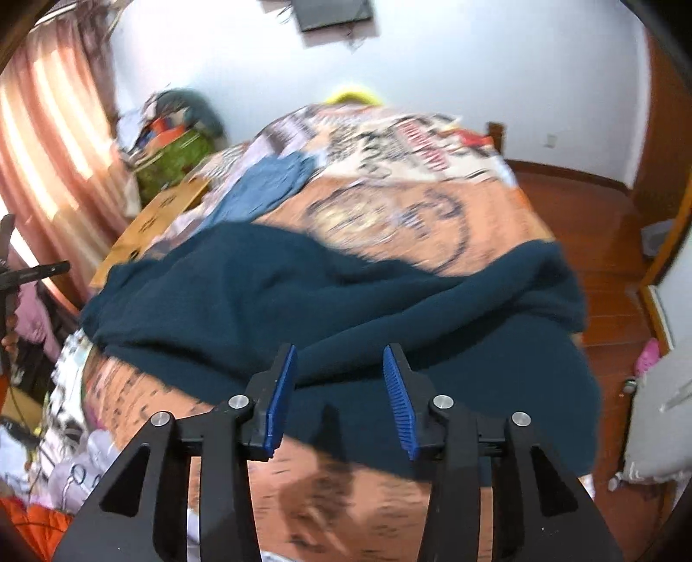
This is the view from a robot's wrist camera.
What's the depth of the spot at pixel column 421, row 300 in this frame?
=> around 202 mm
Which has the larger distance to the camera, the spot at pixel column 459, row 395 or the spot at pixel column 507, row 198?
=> the spot at pixel column 507, row 198
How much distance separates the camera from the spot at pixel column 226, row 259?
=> around 273 mm
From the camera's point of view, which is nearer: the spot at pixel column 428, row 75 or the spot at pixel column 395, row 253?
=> the spot at pixel column 395, row 253
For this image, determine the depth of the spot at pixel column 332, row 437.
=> around 151 mm
